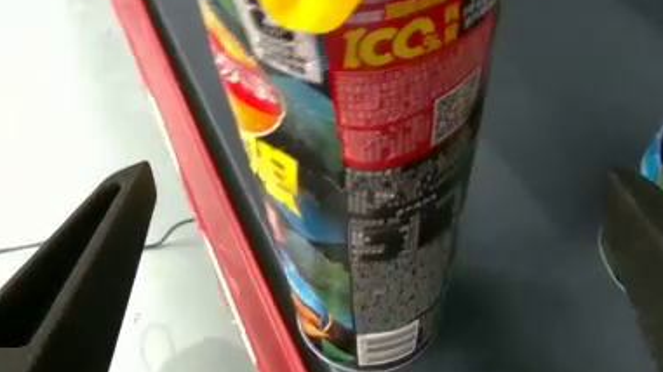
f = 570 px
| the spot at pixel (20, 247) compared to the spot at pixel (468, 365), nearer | the spot at pixel (468, 365) |
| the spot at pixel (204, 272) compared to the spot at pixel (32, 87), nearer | the spot at pixel (204, 272) |
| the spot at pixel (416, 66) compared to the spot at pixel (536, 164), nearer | the spot at pixel (416, 66) |
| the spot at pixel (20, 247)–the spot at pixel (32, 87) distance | 18.7 inches |
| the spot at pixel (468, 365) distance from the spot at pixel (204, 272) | 41.4 inches |
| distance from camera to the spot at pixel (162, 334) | 45.7 inches |
